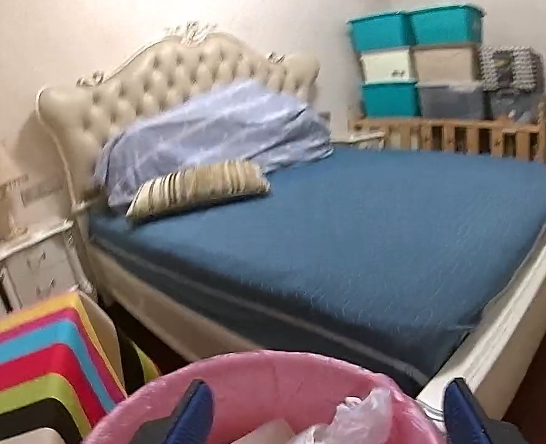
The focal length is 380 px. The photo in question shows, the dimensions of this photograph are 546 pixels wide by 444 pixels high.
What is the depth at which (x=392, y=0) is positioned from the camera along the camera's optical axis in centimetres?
366.7

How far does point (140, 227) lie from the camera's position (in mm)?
1390

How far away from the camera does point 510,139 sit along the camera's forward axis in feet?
7.883

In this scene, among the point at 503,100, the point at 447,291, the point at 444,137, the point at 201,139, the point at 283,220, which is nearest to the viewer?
the point at 447,291

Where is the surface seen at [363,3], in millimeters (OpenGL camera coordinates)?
(829, 2319, -3404)

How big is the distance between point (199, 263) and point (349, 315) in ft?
1.606

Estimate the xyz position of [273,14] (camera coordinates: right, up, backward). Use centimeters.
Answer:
(-5.6, 169.1, -275.2)

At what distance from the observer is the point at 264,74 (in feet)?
8.709

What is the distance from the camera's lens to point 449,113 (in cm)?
275.5

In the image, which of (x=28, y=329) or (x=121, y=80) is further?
(x=121, y=80)

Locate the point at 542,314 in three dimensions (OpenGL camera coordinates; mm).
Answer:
(700, -217, -786)

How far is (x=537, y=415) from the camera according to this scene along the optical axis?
2.863 feet

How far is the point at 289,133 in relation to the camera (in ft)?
6.775

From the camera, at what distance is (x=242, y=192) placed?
141.1cm

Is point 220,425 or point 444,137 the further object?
point 444,137

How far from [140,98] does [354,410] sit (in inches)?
88.44

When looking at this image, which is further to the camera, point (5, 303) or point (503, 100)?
point (503, 100)

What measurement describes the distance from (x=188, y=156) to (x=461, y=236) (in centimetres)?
134.8

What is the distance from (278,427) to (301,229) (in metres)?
0.757

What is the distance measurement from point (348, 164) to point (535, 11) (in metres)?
2.717

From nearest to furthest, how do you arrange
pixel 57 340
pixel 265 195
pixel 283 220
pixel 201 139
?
pixel 57 340
pixel 283 220
pixel 265 195
pixel 201 139

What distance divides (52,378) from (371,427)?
1.064 feet

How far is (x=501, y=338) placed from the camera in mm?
570
